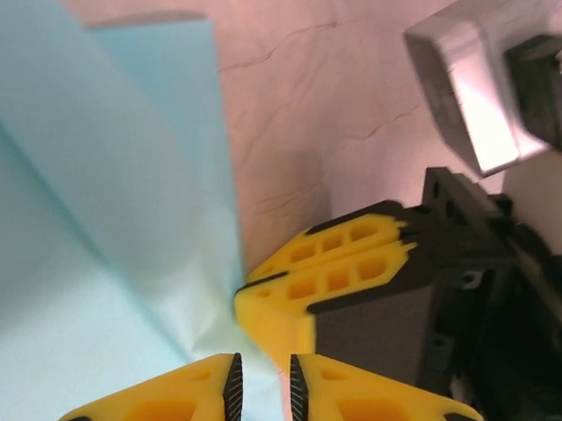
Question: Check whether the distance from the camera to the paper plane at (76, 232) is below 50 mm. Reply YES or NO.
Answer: NO

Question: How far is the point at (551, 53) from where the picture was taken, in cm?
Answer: I'd say 8.4 cm.

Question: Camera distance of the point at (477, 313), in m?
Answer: Close to 0.121 m.

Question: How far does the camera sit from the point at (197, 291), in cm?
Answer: It's 13.2 cm away.

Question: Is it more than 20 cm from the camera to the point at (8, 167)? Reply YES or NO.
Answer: NO

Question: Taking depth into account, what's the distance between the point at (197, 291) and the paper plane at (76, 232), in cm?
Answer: Straight line: 4.5 cm.

